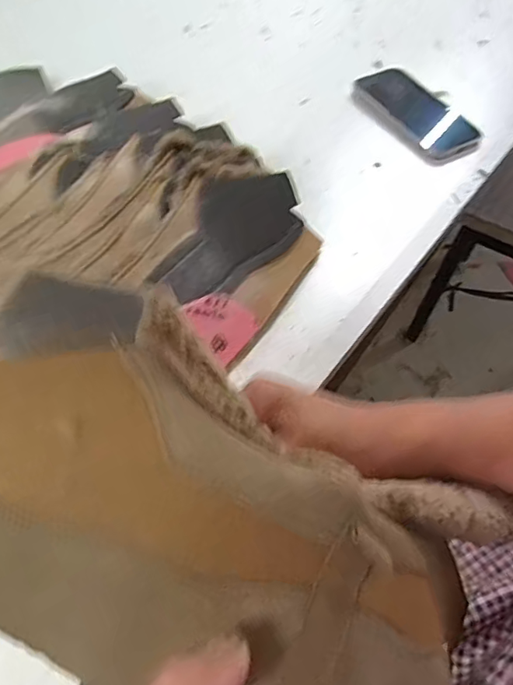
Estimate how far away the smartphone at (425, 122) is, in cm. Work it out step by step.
Opposite edges: (365, 75), (464, 155)
Actual size parallel to the image plane ~ 14.7 cm
Size in pixels = sqrt((464 - 365)**2 + (155 - 75)**2) = 127 px
Focal length ~ 510 px
Distance = focal length * actual size / size in pixels = 510 * 14.7 / 127 = 59.0 cm
